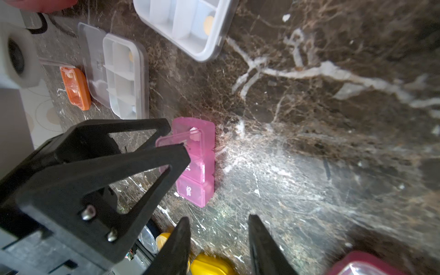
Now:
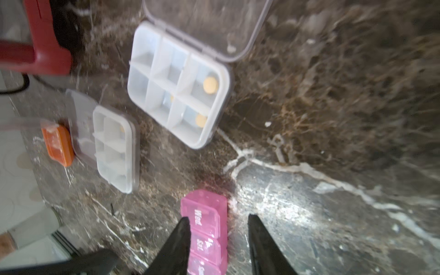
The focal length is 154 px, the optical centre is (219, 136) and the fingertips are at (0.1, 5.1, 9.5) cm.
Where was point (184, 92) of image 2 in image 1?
out of view
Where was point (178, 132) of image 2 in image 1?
[184, 44]
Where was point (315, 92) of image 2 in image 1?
out of view
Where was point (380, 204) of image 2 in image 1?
[420, 101]
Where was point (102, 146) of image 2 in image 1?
[112, 80]
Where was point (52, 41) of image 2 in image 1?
out of view
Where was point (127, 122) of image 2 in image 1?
[135, 46]
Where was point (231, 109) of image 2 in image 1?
[243, 7]
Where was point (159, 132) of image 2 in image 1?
[167, 57]
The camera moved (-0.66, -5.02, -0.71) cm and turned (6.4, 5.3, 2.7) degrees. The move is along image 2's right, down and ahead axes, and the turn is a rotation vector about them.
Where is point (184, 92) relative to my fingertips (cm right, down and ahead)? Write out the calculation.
In image 1: out of view, so can't triangulate
Estimated depth ≈ 12.1 cm
Right of the camera ≈ -2.7 cm
Down from the camera ≈ -3.2 cm
Offset = (right, down, depth) - fingertips = (-2.7, -3.2, 12.1) - (0.1, 5.1, 9.5) = (-2.8, -8.3, 2.6) cm
Is that point where the fingertips would close? no
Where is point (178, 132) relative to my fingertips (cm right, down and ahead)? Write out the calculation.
In image 1: (184, 44)
Lens distortion: small
With the camera's turn undone = (184, 44) rotated by (-6.4, -5.3, -2.7) degrees = (167, 66)
Parallax in y = 66 - 132 = -66 px
Pixels from centre = 66 - 136 = -70 px
Depth = (focal length * move down - pixels from centre * move ahead) / parallax = (154 * (-5.02) - (-70) * (-0.71)) / (-66) = (-773.08 - 49.7) / (-66) = -822.78 / (-66) = 12.5 cm
Right of the camera = (x - centre x) * depth / focal length = (178 - 219) * 12.5 / 154 = -3.3 cm
Down from the camera = (y - centre y) * depth / focal length = (132 - 136) * 12.5 / 154 = -0.3 cm
Offset = (right, down, depth) - fingertips = (-3.3, -0.3, 12.5) - (0.1, 5.1, 9.5) = (-3.4, -5.4, 3.0) cm
Is that point where the fingertips would close? no
